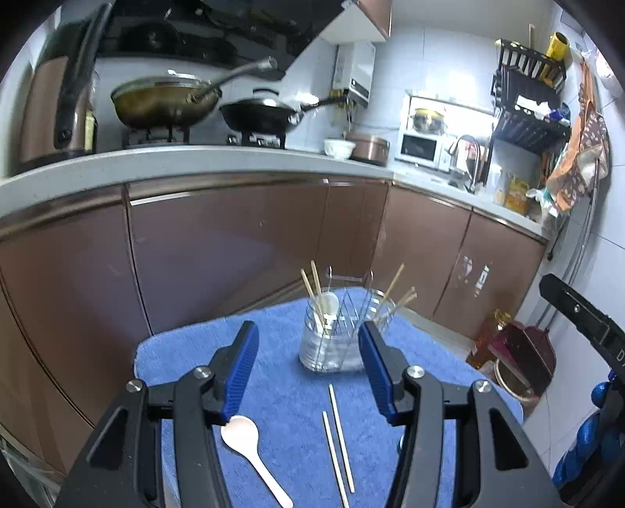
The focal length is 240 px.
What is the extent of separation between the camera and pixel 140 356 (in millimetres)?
333

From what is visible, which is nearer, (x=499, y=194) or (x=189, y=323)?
(x=189, y=323)

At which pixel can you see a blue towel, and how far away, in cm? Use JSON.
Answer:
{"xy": [281, 352], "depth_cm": 42.1}

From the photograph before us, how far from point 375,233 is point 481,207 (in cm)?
56.7

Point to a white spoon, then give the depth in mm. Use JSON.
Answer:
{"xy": [250, 442], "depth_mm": 245}

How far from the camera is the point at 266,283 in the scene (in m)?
0.632

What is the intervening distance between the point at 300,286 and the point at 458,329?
0.948 metres

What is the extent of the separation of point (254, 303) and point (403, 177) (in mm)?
936

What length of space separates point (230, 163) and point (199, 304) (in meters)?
0.293

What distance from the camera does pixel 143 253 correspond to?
32.4 cm

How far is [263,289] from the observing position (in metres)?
0.627

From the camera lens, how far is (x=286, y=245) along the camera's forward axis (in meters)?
0.642

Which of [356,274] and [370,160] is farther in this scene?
[370,160]

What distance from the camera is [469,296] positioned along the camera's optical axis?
101.5cm

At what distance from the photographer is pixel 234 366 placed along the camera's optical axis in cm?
8.2

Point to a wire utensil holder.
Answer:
(336, 336)

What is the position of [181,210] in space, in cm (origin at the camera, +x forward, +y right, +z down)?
(35.7, -21.6, -8.8)

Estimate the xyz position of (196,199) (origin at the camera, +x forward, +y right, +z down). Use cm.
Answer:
(37.4, -19.6, -10.9)

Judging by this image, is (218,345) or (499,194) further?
(499,194)

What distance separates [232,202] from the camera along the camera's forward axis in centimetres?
44.2
